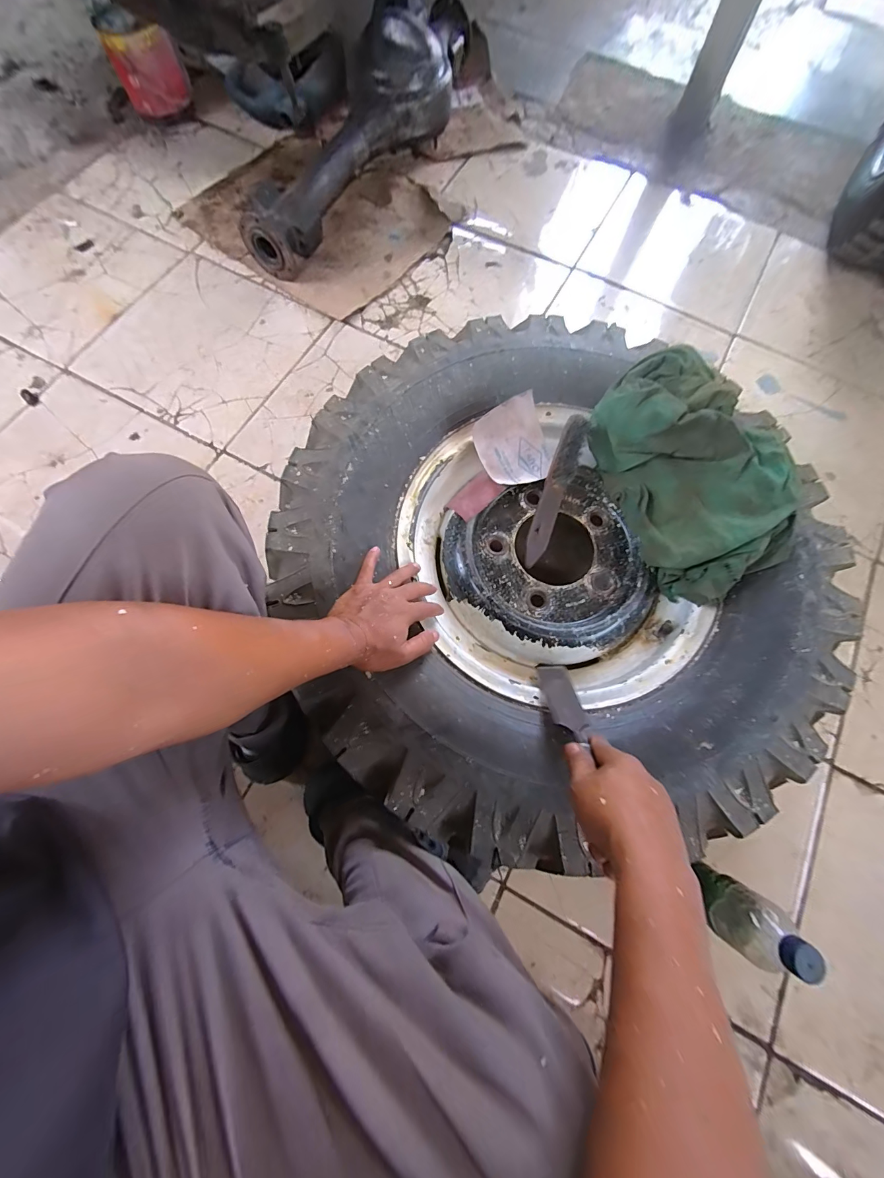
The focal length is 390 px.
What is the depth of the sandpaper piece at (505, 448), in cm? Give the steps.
Edges: (446, 507), (549, 450)
Physical size ~ 16.6 cm
Size in the image = sqrt((549 - 446)**2 + (507 - 450)**2) = 118 px
Distance = focal length * physical size / size in the image = 390 * 16.6 / 118 = 54.9 cm
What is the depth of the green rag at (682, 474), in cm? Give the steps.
Edges: (640, 361), (760, 569)
Physical size ~ 32.4 cm
Size in the image = sqrt((760 - 640)**2 + (569 - 361)**2) = 240 px
Distance = focal length * physical size / size in the image = 390 * 32.4 / 240 = 52.6 cm
